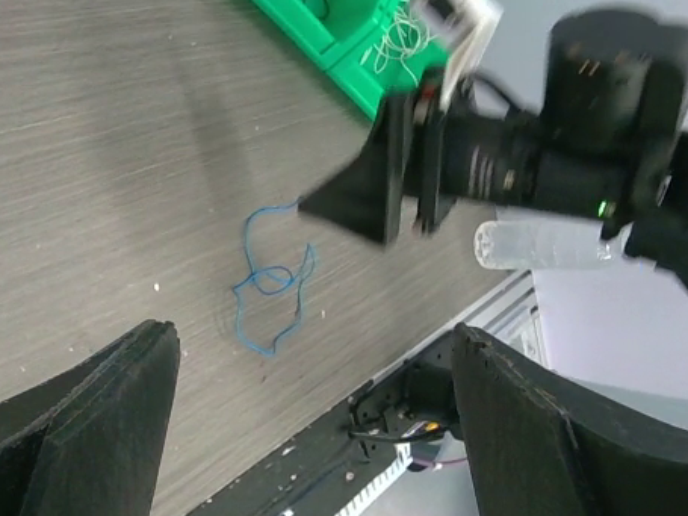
**How far back from the lens is the point at <646, 226>? Reply in plain English.**
317 mm.

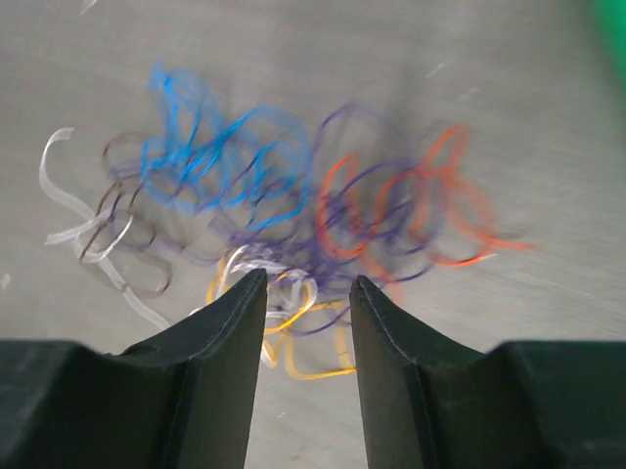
**How far back from the lens is the point at <397, 335>? Reply in plain English.**
85 mm.

